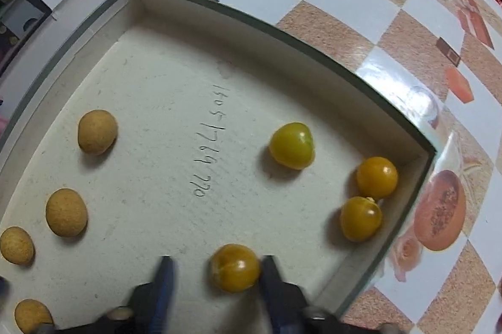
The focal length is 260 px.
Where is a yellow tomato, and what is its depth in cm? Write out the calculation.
Pixel: (234, 267)
Edge pixels: (209, 268), (259, 268)
Apparent size = 259 - 209 = 50 px
True size: about 2.2 cm
Depth = focal length * true size / apparent size = 260 * 2.2 / 50 = 11.4 cm
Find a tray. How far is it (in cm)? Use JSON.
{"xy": [159, 100], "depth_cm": 14.1}
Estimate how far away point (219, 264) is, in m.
0.114
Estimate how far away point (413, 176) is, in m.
0.098
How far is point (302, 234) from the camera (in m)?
0.125
